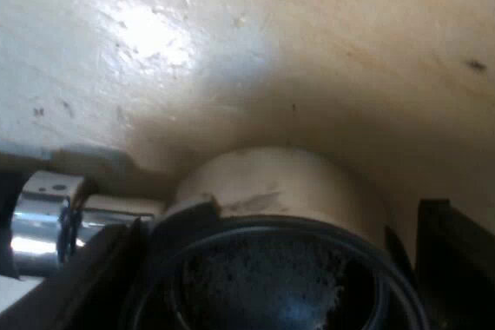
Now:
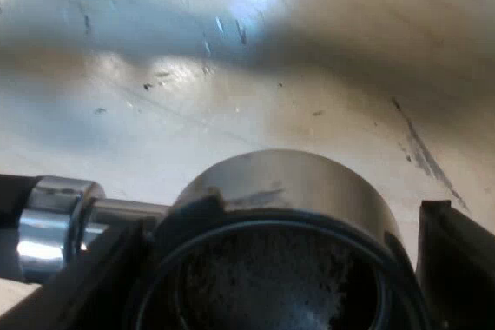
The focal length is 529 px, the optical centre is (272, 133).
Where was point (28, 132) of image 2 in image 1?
out of view
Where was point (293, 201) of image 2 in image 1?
moved
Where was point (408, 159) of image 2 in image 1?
out of view
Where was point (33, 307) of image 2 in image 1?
on the gripper
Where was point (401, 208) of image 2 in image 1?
out of view
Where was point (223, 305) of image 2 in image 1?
moved
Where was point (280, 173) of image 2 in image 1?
moved
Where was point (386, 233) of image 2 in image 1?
on the gripper
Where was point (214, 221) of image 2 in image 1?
on the gripper
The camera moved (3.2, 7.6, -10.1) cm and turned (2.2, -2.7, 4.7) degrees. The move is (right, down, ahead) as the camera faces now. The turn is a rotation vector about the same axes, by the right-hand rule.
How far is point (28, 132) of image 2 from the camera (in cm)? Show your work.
In image 1: out of view, so can't triangulate
Depth by eye ≈ 25.7 cm
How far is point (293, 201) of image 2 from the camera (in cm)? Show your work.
In image 1: it moved, so can't triangulate
Depth by eye ≈ 9.3 cm
